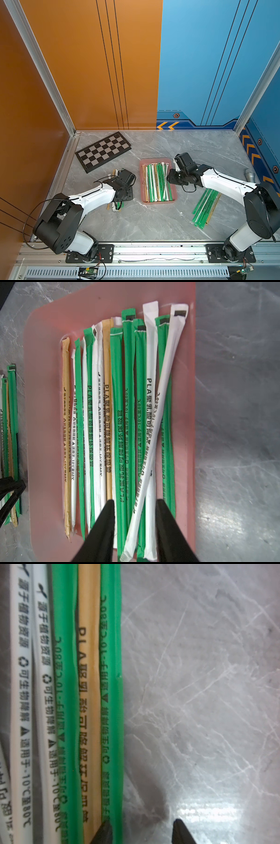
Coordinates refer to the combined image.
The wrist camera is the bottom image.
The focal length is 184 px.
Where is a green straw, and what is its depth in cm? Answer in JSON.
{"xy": [113, 707], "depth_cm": 9.3}
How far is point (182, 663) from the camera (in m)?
0.10
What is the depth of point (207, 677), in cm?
9.8
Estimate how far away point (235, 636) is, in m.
0.10
